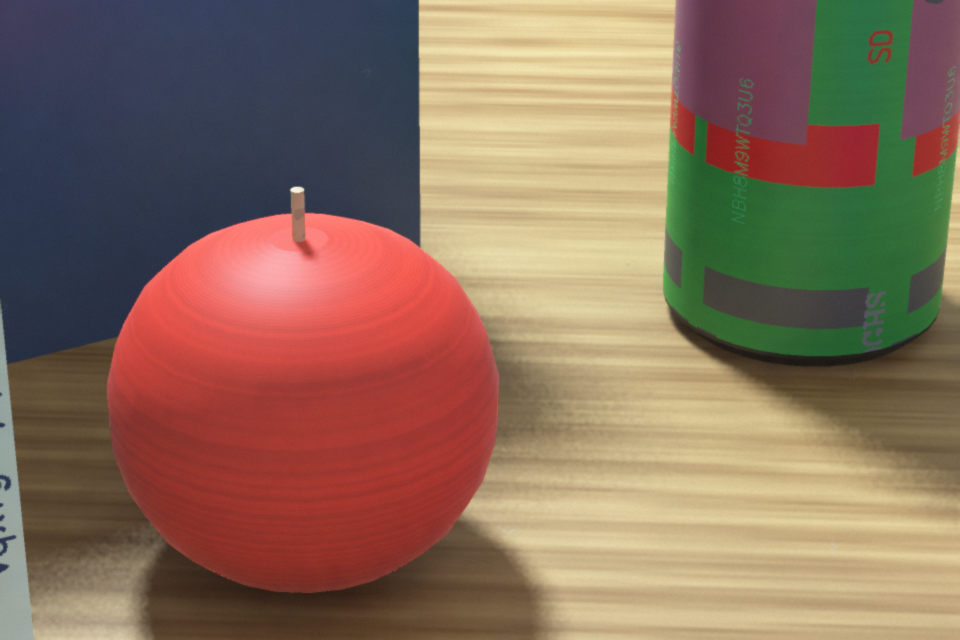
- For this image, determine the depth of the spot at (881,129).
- The distance from the camera to the spot at (881,129) is 52.5 cm.
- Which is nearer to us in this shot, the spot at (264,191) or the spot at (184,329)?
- Looking at the spot at (264,191) and the spot at (184,329), the camera sits closer to the spot at (184,329).
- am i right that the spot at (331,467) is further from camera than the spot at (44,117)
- No.
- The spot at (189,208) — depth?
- Measured from the camera, the spot at (189,208) is 56.2 cm away.
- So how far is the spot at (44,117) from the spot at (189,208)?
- Going straight from the spot at (44,117) to the spot at (189,208) covers 4.5 cm.
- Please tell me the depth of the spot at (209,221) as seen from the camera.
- The spot at (209,221) has a depth from the camera of 56.6 cm.
